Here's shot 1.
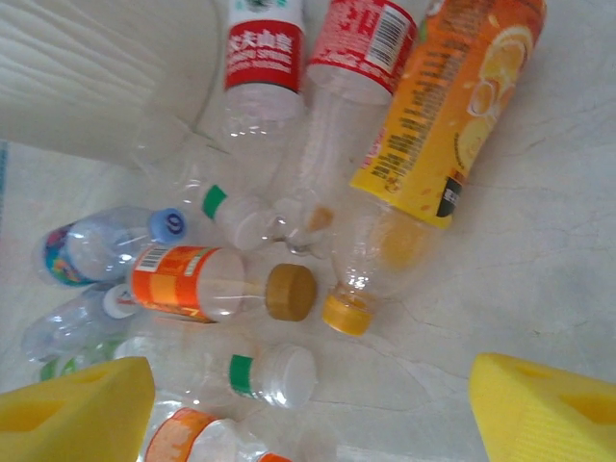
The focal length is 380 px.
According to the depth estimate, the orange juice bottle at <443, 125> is 0.192 metres from the camera.
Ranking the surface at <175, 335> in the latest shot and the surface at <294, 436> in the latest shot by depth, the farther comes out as the surface at <175, 335> in the latest shot.
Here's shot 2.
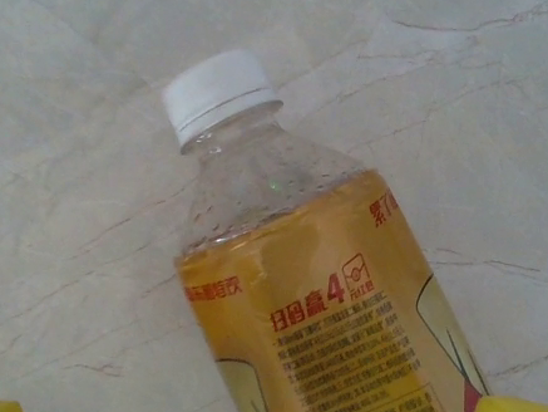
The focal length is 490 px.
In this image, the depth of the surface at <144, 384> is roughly 0.176 metres.
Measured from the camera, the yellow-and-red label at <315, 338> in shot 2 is 0.114 metres away.
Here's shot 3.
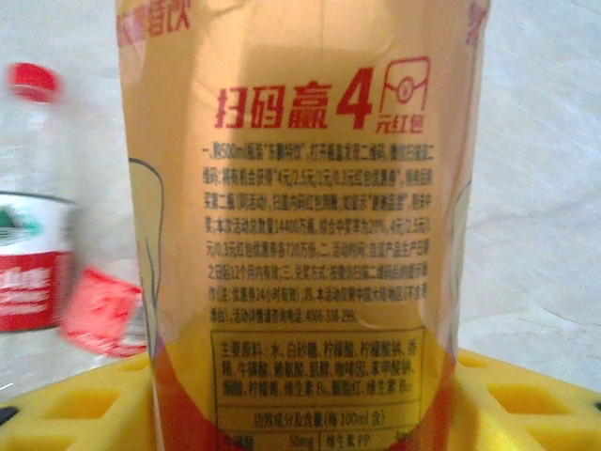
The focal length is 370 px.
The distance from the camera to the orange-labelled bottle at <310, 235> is 0.055 metres.
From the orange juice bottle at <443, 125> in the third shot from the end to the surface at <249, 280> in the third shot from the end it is 0.184 metres.
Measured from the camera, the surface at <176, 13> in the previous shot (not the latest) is 0.175 metres away.
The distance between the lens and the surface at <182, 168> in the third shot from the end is 0.304 metres.
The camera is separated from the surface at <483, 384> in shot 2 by 0.131 metres.
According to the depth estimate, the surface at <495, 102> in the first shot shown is 0.193 metres from the camera.
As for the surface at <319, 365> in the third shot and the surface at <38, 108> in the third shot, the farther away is the surface at <38, 108> in the third shot.
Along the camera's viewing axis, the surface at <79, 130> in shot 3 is 0.306 metres out.
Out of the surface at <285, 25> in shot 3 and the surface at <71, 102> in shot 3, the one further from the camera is the surface at <71, 102> in shot 3.
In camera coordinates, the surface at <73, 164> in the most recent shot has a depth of 0.303 metres.
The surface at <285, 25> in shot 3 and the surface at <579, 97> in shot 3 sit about 0.303 metres from each other.
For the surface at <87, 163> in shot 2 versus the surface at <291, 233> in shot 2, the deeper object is the surface at <87, 163> in shot 2.
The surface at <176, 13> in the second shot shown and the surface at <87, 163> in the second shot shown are 0.061 metres apart.
